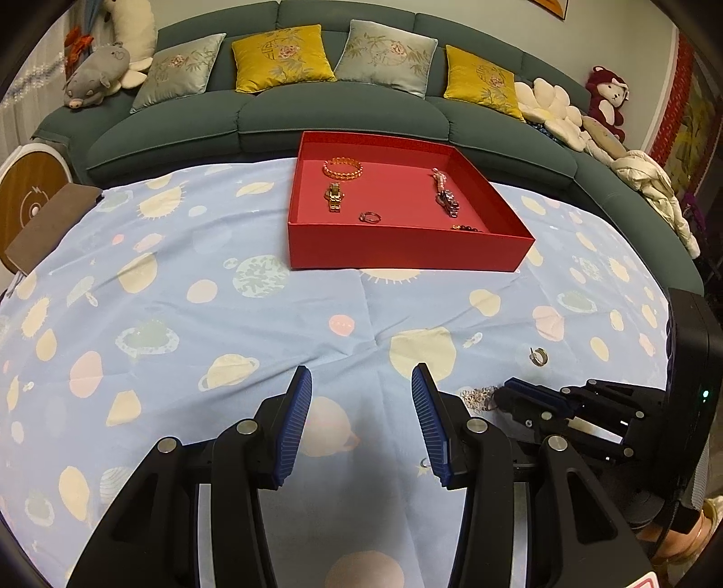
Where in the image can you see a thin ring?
(369, 217)

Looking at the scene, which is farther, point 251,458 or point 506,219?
point 506,219

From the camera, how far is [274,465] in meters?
0.065

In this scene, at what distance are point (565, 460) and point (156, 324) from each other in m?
0.263

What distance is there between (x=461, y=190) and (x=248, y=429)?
0.407 metres

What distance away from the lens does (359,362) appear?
7.60 inches

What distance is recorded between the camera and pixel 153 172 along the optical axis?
0.717 meters

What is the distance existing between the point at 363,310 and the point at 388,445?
105mm

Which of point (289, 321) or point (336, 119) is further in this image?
point (336, 119)

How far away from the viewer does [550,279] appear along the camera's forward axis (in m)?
0.282

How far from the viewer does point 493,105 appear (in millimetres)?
944

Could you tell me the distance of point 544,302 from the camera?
0.256m

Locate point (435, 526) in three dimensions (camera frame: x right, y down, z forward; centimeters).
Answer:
(4.4, 13.6, 12.7)

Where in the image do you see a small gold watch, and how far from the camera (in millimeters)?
(334, 197), 306 millimeters

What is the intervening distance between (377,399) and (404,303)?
0.284ft

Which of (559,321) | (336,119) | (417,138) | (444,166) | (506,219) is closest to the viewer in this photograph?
(559,321)

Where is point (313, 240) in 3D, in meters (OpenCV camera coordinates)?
(-0.039, -0.050, 0.215)

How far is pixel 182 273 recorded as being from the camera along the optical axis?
0.724ft

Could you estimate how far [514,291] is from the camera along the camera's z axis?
0.259 metres
